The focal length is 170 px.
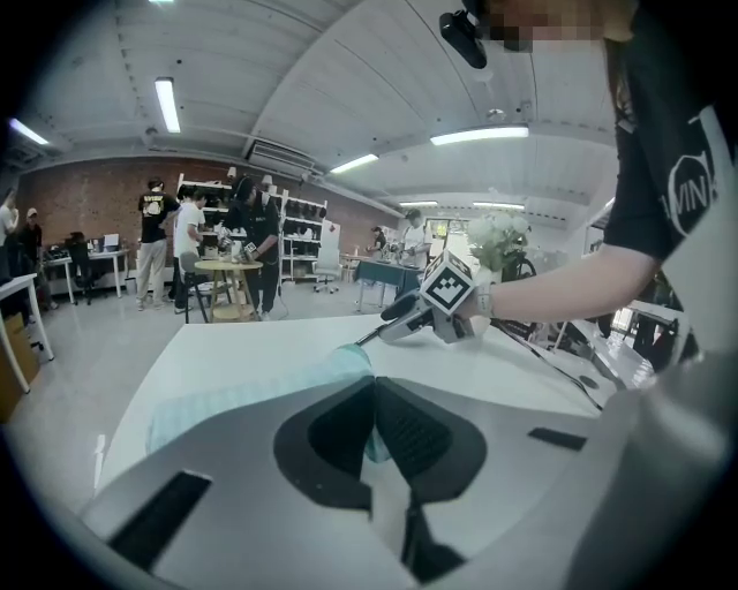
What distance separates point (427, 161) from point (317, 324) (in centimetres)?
389.0

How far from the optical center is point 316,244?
12.913 ft

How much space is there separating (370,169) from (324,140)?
1.376 metres

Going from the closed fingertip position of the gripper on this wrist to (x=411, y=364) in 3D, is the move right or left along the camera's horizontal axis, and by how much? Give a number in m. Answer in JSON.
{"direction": "right", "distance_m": 0.056}

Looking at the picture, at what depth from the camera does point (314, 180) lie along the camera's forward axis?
3759mm

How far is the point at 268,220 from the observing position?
56.45 inches

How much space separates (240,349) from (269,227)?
5.325ft

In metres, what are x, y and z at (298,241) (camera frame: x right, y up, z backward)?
(-1.645, 1.164, -3.584)

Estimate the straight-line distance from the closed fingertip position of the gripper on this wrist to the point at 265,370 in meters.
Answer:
0.191

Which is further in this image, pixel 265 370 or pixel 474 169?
pixel 474 169

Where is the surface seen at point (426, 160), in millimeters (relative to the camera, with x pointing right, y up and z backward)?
(1044, 2621, -2850)

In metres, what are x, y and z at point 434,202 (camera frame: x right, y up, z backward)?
(1.727, 2.593, -4.431)

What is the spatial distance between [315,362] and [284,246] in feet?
12.409

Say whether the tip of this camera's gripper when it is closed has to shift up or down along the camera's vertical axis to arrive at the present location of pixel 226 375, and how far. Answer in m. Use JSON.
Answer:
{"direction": "down", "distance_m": 0.054}

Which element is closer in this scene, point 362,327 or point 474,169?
point 362,327

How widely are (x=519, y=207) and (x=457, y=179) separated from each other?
1583 mm

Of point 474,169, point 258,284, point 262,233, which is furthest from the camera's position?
point 474,169

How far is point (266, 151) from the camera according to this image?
2.443m

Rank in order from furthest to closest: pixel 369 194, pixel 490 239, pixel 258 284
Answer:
pixel 369 194 → pixel 258 284 → pixel 490 239

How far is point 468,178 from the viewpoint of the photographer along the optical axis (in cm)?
312.6

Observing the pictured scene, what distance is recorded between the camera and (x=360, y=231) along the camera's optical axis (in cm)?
500.7

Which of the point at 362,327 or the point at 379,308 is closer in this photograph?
the point at 362,327

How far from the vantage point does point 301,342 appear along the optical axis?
0.291m

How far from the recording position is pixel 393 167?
132.13 inches

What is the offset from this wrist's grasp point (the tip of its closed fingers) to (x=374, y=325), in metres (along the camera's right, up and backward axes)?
(-0.005, -0.022, -0.300)

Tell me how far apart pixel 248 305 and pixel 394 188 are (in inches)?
185.85

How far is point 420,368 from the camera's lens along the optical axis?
0.889ft
